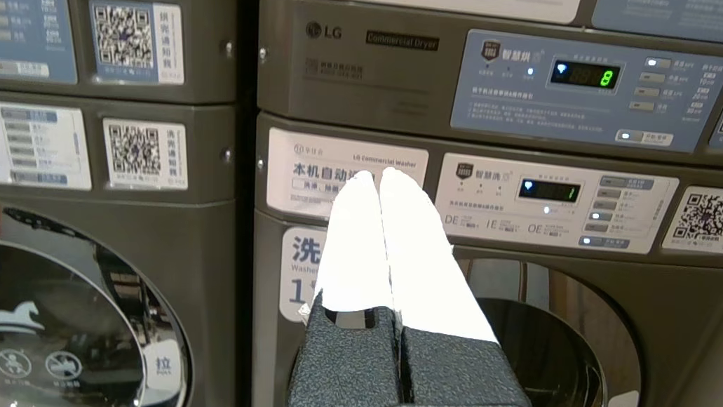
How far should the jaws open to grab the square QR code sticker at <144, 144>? around 9.8 centimeters
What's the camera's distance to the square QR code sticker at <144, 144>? around 56.5 centimeters
